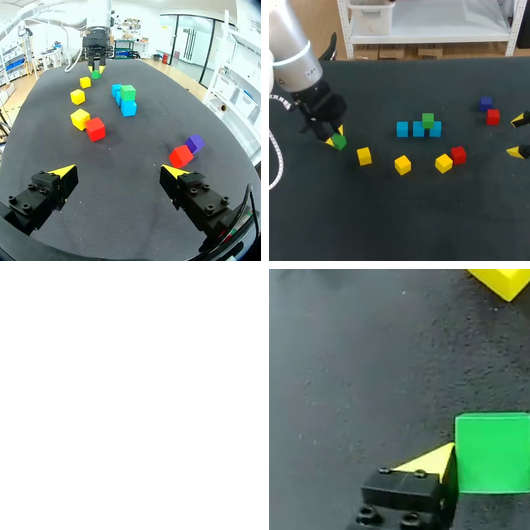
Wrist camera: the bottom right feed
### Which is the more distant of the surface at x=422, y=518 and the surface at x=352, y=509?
The surface at x=352, y=509.

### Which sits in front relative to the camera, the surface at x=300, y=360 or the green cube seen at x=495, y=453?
The green cube seen at x=495, y=453.

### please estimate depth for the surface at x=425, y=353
13.8 cm.

